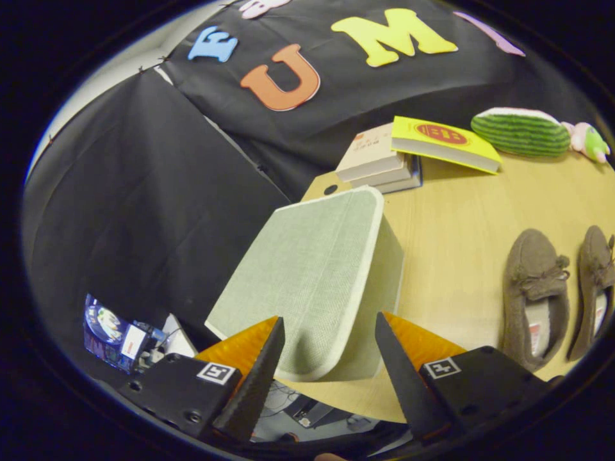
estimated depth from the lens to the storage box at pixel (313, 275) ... 194 millimetres
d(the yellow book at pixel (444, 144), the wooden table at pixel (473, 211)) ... 175 millimetres
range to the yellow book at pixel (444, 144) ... 338 millimetres
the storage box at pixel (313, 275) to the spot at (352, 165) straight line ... 381 millimetres
